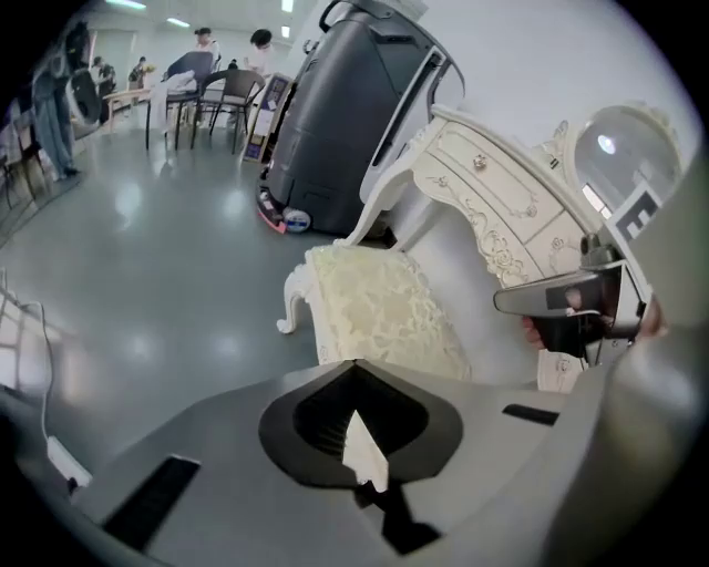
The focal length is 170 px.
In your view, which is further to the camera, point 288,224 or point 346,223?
point 346,223

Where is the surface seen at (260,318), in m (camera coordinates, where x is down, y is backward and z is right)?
(0.132, -0.549, -0.331)

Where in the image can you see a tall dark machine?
(343, 112)

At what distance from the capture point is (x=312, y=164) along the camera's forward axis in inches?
22.62

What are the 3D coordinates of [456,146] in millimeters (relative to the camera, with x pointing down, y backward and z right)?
(-353, -325, 270)

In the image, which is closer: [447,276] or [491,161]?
[491,161]

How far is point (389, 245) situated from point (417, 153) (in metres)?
0.684

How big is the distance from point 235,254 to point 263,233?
0.586 feet

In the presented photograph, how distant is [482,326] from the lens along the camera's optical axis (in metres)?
0.624

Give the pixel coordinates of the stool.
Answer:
(377, 310)

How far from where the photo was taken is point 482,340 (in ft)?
2.043

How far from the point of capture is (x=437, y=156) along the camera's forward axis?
0.378m

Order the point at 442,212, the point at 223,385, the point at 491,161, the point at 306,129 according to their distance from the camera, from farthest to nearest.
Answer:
the point at 442,212
the point at 306,129
the point at 223,385
the point at 491,161

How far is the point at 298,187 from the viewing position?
636mm

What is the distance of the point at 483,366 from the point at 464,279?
0.415 m

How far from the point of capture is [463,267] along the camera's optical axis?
2.284 ft

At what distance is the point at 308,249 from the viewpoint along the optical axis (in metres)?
0.808

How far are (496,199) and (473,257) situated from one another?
0.427m

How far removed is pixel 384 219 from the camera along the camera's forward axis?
98.7cm
